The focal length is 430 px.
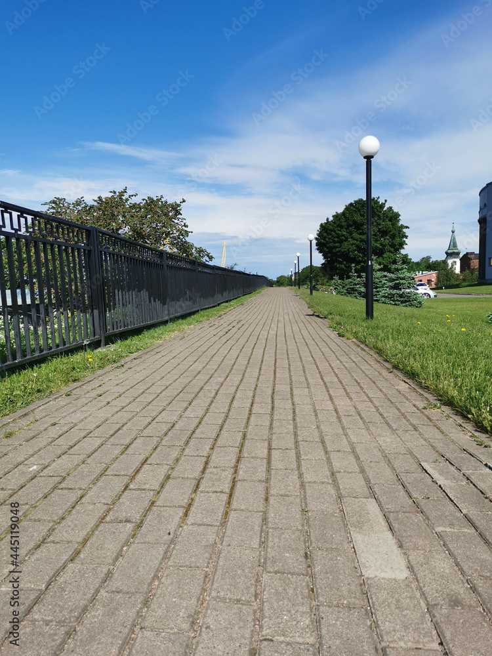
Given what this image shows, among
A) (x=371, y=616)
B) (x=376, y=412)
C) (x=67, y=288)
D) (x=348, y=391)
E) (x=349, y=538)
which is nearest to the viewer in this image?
(x=371, y=616)

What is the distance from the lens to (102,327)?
7820 mm

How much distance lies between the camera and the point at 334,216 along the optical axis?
4969 centimetres

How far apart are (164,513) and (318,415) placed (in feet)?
6.89

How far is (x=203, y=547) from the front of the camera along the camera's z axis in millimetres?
2113

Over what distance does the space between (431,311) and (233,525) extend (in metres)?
15.8

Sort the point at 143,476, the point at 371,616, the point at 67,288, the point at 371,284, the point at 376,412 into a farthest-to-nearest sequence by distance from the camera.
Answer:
the point at 371,284 > the point at 67,288 > the point at 376,412 > the point at 143,476 > the point at 371,616

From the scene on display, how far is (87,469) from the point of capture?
3.00 m

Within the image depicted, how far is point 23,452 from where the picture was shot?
3305 mm

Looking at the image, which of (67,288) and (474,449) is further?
(67,288)

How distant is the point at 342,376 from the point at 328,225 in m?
46.9

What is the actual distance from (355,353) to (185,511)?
5.68 m

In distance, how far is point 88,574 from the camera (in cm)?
194

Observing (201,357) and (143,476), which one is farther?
(201,357)

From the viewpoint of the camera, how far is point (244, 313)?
17312mm

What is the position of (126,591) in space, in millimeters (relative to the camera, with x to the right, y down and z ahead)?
(-514, 1131, 1829)

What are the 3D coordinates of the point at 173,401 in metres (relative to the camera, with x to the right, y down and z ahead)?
(-0.79, 0.81, 4.65)

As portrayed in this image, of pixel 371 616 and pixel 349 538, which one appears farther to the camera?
pixel 349 538

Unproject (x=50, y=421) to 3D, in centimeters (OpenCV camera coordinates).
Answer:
(-184, 88, 401)

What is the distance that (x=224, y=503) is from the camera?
253cm

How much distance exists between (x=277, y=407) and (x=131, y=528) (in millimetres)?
2391

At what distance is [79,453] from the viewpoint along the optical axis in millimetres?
3271

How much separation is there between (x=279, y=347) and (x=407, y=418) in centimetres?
461
